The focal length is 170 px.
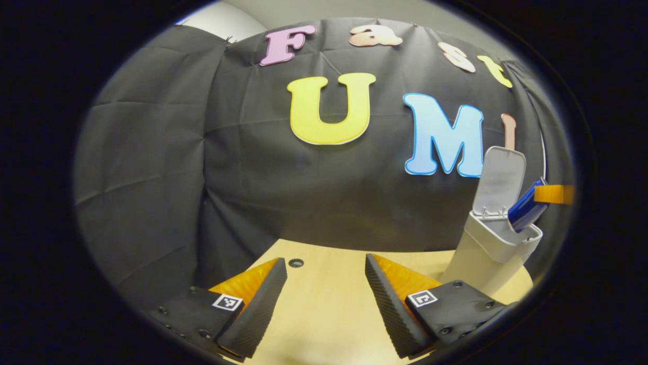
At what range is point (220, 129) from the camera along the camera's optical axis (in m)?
0.719

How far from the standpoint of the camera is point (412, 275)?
0.093 m

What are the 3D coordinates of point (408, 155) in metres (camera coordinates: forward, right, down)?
(0.552, 0.308, -0.111)

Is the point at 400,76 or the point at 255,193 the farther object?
the point at 255,193

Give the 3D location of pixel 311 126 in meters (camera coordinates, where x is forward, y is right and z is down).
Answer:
(0.616, -0.048, -0.246)

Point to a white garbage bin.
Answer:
(483, 255)

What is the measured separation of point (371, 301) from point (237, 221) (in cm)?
74.4

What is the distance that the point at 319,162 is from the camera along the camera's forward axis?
2.073 ft

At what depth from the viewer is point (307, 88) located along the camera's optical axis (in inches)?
23.49

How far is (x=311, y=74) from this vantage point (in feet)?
1.922

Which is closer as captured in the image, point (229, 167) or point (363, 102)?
point (363, 102)

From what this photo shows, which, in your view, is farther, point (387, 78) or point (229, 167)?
point (229, 167)

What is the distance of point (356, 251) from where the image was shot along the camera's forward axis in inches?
26.91

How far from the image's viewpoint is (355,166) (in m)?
0.605

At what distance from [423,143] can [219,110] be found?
98.5cm

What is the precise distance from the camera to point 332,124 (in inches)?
23.55

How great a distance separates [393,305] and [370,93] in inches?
27.09

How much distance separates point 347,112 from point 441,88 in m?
0.445
